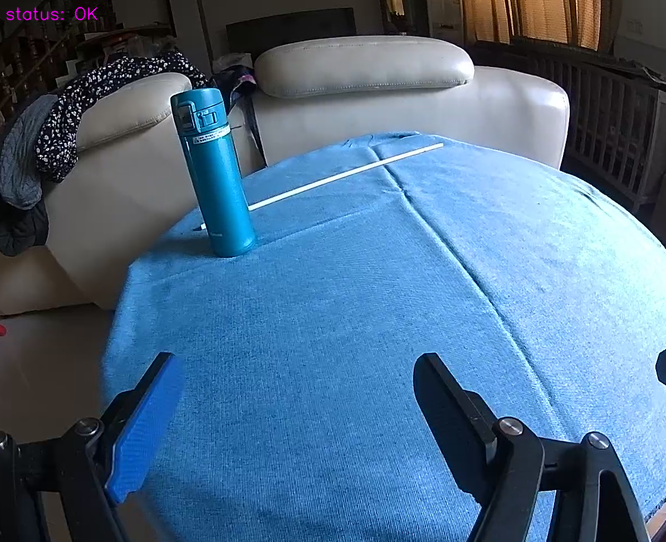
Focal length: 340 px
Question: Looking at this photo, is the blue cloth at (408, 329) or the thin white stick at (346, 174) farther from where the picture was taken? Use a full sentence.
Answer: Out of the blue cloth at (408, 329) and the thin white stick at (346, 174), the one further from the camera is the thin white stick.

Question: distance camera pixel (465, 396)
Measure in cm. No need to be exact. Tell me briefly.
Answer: Pixel (465, 396) lies at roughly 9 centimeters from the camera.

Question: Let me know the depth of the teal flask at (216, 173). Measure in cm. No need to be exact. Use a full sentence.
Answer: Looking through the camera, the teal flask at (216, 173) is about 37 centimeters away.

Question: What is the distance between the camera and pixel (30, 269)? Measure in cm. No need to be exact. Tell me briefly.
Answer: The camera sees pixel (30, 269) at a depth of 92 centimeters.

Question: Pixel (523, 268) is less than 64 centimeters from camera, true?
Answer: yes

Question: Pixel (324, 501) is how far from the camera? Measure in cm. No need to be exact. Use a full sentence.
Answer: The estimated depth of pixel (324, 501) from the camera is 20 centimeters.

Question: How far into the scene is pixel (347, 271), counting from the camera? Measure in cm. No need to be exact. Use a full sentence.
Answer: From the look of it, pixel (347, 271) is 41 centimeters from the camera.

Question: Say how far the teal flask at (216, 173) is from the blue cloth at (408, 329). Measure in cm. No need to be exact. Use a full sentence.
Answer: The distance of the teal flask at (216, 173) from the blue cloth at (408, 329) is about 28 centimeters.

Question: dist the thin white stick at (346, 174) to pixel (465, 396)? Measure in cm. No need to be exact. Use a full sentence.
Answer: The estimated distance from pixel (465, 396) to the thin white stick at (346, 174) is 58 centimeters.

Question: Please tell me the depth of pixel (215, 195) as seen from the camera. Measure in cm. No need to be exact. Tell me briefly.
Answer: The z-distance from the camera to pixel (215, 195) is 39 centimeters.

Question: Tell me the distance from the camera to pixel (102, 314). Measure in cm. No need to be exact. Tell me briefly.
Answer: The picture puts pixel (102, 314) at a depth of 119 centimeters.

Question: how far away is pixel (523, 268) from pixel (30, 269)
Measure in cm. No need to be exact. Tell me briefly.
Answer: Pixel (30, 269) and pixel (523, 268) sit about 148 centimeters from each other.

